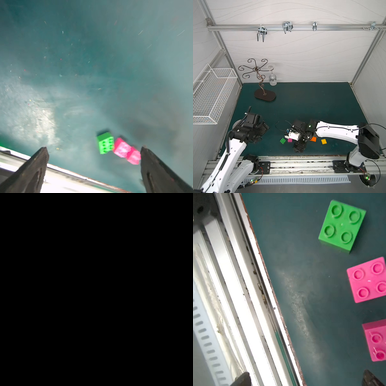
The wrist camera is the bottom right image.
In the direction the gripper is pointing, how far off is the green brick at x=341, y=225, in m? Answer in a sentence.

The remaining forward travel before the fingers are even with the green brick at x=341, y=225 is 0.074 meters.

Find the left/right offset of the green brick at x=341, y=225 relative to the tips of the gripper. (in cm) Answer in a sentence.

Measured left/right from the fingertips, the green brick at x=341, y=225 sits 3.1 centimeters to the right.

